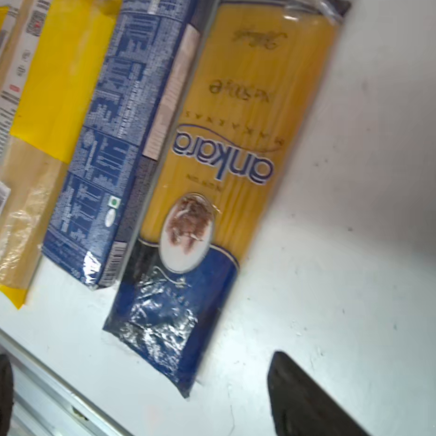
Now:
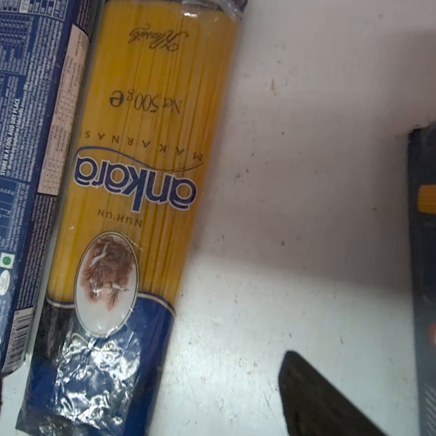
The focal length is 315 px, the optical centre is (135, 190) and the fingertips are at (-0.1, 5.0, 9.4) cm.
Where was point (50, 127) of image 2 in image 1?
[159, 105]
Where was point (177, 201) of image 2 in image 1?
[255, 176]
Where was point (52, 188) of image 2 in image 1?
[154, 154]
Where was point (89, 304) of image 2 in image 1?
[170, 246]
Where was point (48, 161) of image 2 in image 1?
[153, 132]
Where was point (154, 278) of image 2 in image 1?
[226, 236]
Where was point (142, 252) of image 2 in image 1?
[218, 213]
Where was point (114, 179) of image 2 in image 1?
[204, 151]
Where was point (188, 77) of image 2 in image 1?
[281, 72]
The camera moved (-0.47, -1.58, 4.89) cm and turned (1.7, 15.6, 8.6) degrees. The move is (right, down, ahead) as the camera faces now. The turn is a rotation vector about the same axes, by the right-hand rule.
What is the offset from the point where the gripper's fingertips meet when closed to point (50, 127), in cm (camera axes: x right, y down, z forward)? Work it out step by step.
Match in image 1: (159, 105)
Lens distortion: small, but non-square pixels can throw off triangulation
Estimated depth ≈ 18.9 cm
Right of the camera ≈ -5.1 cm
Down from the camera ≈ -3.5 cm
From the fingertips = (right, down, depth) − fingertips = (-5.1, -3.5, 18.9) − (-0.1, 5.0, 9.4) = (-5.0, -8.5, 9.5) cm
If I closed now, would that point be between the fingertips? no
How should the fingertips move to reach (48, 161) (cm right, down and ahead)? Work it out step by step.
Match in image 1: (153, 132)
Lens distortion: small, but non-square pixels can throw off triangulation
Estimated depth ≈ 19.3 cm
Right of the camera = (x − centre x) × depth / focal length = (48 − 135) × 19.3 / 315 = -5.3 cm
Down from the camera = (y − centre y) × depth / focal length = (161 − 190) × 19.3 / 315 = -1.8 cm
From the fingertips = (right, down, depth) − fingertips = (-5.3, -1.8, 19.3) − (-0.1, 5.0, 9.4) = (-5.2, -6.8, 9.9) cm
If I closed now, would that point be between the fingertips? no
